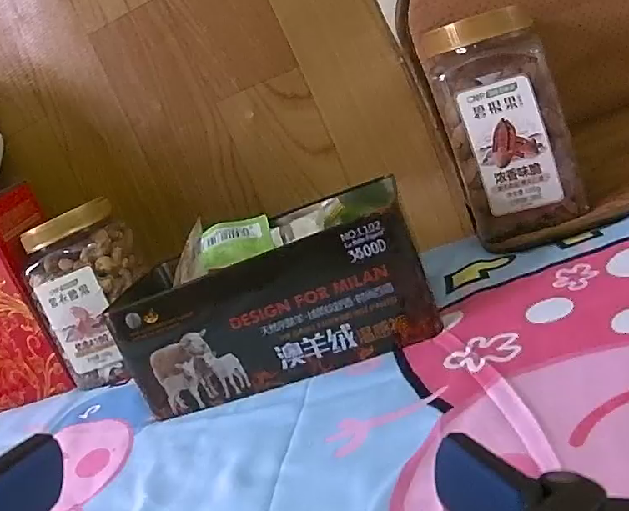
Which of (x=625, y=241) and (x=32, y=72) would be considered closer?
(x=625, y=241)

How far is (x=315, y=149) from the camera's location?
57.7 centimetres

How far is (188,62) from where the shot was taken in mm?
559

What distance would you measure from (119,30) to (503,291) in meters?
0.424

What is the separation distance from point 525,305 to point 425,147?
0.248m

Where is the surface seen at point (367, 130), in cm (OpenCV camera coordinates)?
(5.0, -11.5, 56.4)

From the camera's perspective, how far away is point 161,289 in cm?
47.7

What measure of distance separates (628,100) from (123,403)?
505mm

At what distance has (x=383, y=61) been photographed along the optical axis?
1.773ft

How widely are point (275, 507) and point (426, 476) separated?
7.1 centimetres

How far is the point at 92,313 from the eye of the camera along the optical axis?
497 mm

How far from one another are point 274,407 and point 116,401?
169 millimetres

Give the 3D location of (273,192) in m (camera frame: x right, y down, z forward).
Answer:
(-0.039, -0.060, 0.596)

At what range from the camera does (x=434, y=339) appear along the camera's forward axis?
14.19 inches

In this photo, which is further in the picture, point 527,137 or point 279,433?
point 527,137

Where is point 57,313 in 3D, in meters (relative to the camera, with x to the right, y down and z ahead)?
(-0.221, 0.049, 0.500)

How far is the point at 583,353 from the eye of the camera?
279mm

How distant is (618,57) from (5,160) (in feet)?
2.051

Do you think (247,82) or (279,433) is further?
(247,82)

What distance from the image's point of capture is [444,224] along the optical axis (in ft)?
1.860

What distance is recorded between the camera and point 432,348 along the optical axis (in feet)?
1.154

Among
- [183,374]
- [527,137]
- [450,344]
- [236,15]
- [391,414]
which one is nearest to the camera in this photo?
[391,414]

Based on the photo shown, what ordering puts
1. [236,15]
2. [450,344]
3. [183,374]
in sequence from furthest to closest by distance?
[236,15] → [183,374] → [450,344]
